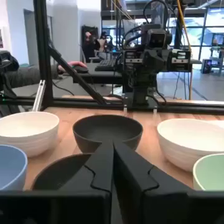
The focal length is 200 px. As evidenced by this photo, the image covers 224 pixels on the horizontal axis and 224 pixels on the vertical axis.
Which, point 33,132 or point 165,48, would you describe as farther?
point 165,48

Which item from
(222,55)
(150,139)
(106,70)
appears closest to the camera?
(150,139)

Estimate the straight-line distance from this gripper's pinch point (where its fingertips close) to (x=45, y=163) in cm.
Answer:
35.3

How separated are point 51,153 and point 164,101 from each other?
498 mm

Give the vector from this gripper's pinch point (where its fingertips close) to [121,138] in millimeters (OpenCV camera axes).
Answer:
(19, 43, 371)

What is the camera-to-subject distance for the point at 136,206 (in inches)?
2.68

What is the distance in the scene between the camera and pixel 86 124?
0.466 m

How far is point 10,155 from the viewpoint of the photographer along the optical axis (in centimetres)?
33.5

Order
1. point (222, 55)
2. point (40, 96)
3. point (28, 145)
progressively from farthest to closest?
1. point (222, 55)
2. point (40, 96)
3. point (28, 145)

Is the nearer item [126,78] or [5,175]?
[5,175]

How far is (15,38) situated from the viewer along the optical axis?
4.777 m

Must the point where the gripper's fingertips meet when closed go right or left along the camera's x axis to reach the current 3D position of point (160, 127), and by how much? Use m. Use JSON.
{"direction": "right", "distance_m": 0.108}

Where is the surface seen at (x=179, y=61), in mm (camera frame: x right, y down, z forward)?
(184, -140, 575)

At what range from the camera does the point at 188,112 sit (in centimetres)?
74.7

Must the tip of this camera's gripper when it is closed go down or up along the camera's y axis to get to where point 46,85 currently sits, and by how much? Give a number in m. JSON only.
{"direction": "up", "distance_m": 0.121}

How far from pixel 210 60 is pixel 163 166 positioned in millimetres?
5268

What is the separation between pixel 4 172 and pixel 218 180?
1.167ft

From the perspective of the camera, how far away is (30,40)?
5.249 meters

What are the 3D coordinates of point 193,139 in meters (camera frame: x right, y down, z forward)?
(0.187, 0.065, 0.486)

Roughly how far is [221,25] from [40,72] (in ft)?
17.045

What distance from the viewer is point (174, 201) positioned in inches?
1.77

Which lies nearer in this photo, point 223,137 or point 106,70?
point 223,137

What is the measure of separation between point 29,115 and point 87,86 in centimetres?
29.9

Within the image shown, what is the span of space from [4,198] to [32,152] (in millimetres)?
412

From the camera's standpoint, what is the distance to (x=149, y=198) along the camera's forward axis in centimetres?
5.8

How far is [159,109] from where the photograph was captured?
0.753 m

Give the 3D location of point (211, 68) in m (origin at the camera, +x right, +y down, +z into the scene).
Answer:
(2.453, -1.067, 5.205)
